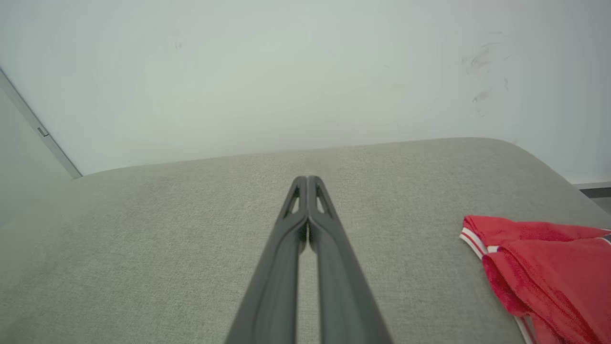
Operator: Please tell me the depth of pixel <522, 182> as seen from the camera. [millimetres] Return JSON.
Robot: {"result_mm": 327}
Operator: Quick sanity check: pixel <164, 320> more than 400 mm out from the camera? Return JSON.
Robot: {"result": false}
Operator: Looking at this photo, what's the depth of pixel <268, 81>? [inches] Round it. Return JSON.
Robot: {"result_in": 24}
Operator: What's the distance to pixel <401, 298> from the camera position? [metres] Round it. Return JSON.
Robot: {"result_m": 0.22}
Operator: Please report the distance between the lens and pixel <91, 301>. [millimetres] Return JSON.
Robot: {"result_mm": 265}
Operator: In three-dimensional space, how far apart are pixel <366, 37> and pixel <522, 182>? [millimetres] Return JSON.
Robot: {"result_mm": 424}
